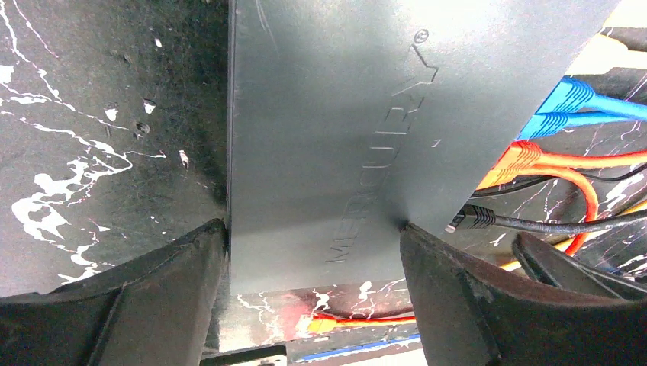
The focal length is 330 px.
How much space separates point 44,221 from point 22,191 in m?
0.02

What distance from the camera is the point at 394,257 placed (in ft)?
0.54

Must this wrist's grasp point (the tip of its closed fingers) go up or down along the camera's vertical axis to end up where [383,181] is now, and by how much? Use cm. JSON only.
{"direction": "up", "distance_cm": 1.9}

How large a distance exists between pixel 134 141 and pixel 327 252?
90 millimetres

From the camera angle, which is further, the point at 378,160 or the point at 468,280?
the point at 378,160

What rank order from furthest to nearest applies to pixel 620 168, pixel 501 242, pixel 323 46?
pixel 501 242, pixel 620 168, pixel 323 46

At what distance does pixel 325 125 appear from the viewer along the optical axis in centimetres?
9.8

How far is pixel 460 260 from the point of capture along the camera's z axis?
0.10 metres

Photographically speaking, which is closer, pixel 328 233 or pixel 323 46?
pixel 323 46

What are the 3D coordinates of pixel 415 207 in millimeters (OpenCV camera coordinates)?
(41, 9, 137)

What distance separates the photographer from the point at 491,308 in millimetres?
72

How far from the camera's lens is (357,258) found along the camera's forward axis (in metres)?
0.16

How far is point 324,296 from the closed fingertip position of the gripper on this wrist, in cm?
11.6

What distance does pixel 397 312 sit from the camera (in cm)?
30.9

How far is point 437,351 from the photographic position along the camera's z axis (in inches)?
4.08

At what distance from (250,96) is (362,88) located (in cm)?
3.0

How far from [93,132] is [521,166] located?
0.562 ft

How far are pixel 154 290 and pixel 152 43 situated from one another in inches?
2.70

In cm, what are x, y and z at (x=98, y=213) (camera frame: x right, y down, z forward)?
(-9.2, 1.1, 13.8)

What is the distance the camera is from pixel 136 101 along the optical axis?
0.10m

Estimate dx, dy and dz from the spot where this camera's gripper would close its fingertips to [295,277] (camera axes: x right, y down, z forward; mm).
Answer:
(-8, 28, 13)

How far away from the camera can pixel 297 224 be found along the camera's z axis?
0.430ft

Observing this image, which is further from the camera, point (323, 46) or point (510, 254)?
point (510, 254)

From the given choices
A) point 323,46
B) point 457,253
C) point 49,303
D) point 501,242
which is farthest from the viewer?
point 501,242

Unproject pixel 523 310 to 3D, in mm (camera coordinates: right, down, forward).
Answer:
(39, 23, 61)

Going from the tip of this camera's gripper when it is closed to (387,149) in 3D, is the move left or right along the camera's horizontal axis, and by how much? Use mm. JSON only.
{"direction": "right", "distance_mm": 26}

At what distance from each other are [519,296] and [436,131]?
0.189 feet
